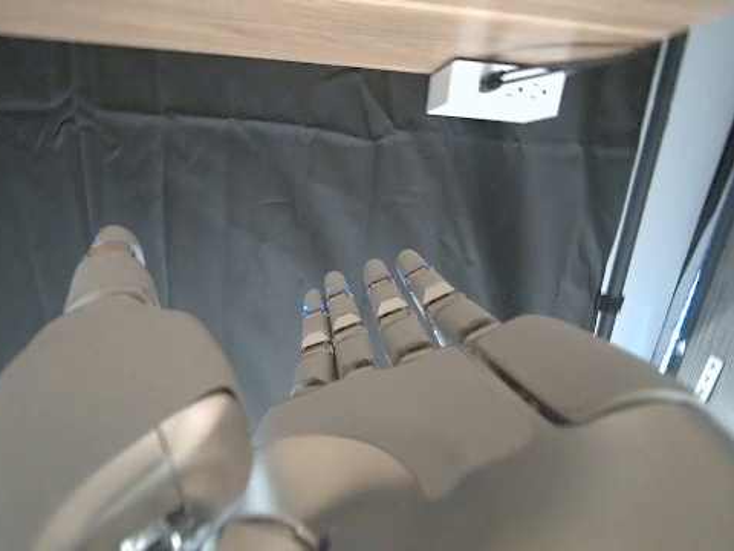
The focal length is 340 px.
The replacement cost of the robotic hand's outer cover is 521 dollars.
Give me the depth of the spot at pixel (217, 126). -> Roughly 42.7 centimetres.
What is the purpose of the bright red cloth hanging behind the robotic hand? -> The cloth is dark grey, not red.
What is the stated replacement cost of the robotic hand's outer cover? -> The stated replacement cost is 521 dollars.
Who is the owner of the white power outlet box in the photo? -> The photo cannot show that.
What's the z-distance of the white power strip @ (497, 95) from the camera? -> It's roughly 44.0 centimetres from the lens.
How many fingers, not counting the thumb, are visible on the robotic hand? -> Four fingers are visible, not counting the thumb.
